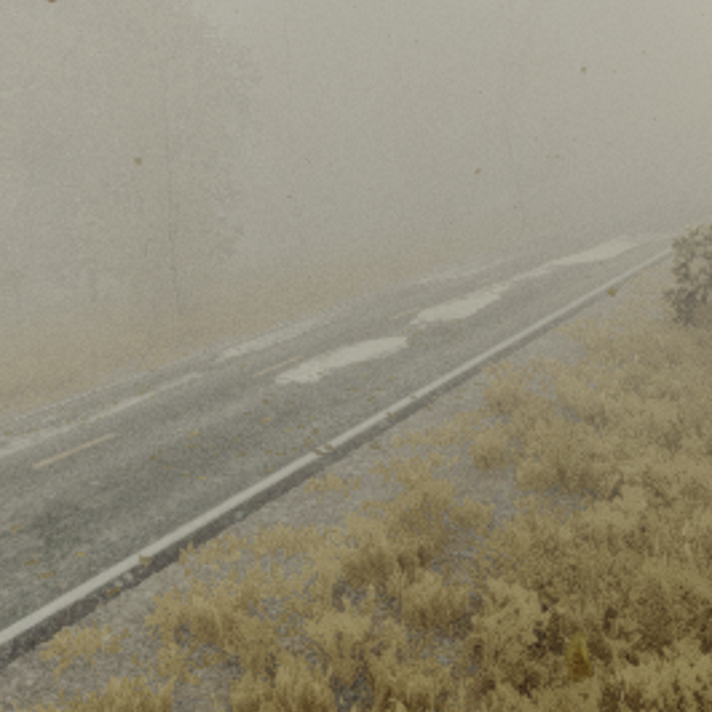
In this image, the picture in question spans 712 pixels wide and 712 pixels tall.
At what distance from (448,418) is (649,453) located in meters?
3.39

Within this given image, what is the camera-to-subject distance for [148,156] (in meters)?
25.3

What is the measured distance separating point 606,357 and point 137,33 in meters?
22.5

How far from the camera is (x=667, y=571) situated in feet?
22.8

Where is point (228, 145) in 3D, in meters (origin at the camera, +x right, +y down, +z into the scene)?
(-5.02, -8.31, 32.54)

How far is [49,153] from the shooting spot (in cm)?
2939

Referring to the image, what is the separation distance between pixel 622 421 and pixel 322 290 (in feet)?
57.3

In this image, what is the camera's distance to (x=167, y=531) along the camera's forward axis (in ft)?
31.5

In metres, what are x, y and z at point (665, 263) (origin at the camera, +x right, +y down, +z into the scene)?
(8.38, -2.78, 24.78)

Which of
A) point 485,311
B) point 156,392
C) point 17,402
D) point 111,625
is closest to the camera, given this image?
point 111,625

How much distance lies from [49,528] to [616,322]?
39.2 feet

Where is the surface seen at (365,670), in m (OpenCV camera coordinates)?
(0.01, 2.20, 7.02)

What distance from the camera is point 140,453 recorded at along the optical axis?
1223 cm

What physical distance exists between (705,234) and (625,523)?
846cm

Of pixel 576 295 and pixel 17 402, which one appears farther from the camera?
pixel 576 295

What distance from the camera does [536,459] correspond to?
10958 mm

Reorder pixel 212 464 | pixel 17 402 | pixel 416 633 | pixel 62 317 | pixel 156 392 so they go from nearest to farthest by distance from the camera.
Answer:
1. pixel 416 633
2. pixel 212 464
3. pixel 156 392
4. pixel 17 402
5. pixel 62 317

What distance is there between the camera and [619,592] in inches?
275

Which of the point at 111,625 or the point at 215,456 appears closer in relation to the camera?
the point at 111,625

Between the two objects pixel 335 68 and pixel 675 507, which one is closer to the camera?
pixel 675 507

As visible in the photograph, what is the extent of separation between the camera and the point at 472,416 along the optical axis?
12.9 metres

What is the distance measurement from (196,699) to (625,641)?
10.0ft
